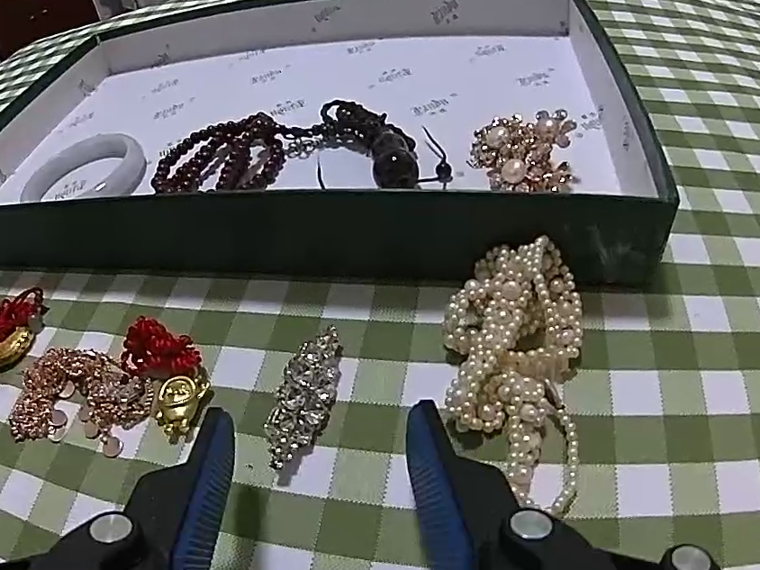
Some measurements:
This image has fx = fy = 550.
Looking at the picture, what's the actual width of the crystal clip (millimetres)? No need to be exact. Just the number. 16
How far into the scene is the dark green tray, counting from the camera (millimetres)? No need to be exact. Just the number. 171
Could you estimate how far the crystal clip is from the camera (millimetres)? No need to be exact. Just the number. 144
